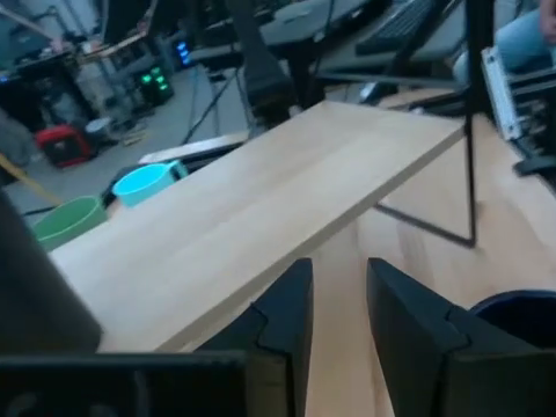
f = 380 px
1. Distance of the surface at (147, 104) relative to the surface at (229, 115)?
About 190.3 cm, straight-line.
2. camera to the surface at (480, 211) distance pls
I'd say 43.3 cm.
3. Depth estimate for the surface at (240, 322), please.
About 6.9 cm from the camera.
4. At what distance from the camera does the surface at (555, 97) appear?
I'd say 59.5 cm.
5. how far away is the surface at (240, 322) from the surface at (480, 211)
Close to 44.2 cm.
